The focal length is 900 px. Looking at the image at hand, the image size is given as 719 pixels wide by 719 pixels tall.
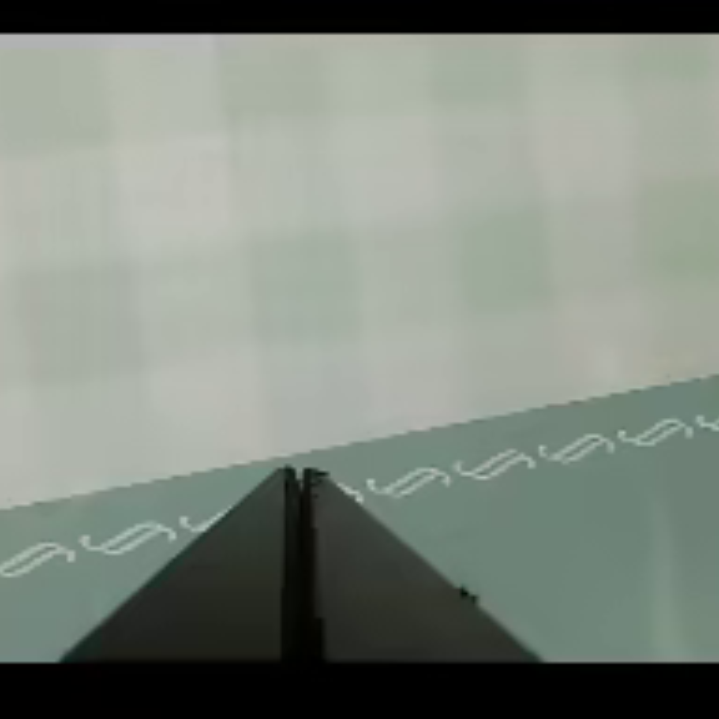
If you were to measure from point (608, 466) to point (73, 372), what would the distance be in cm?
21.0

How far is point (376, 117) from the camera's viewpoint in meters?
0.33

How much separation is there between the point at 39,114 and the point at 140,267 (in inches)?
2.42

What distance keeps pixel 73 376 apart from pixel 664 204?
9.41 inches

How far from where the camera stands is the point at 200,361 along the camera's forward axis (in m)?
0.32

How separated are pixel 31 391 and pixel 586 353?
210 mm

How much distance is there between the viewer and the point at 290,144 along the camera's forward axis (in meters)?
0.33

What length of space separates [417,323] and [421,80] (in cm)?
9.1

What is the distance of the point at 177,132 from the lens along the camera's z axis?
1.028 feet

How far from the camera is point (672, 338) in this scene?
371 mm

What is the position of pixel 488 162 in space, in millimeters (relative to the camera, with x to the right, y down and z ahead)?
(49, -75, 346)

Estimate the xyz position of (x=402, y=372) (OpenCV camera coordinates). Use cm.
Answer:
(1.6, 0.5, 34.0)

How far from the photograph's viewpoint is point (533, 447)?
0.36 m

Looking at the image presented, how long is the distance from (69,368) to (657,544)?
0.793 feet

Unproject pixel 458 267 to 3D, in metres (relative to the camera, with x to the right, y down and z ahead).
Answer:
(0.038, -0.035, 0.344)

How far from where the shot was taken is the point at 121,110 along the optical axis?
308 millimetres

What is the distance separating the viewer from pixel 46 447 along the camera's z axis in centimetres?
30.5

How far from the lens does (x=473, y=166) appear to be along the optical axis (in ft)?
1.13
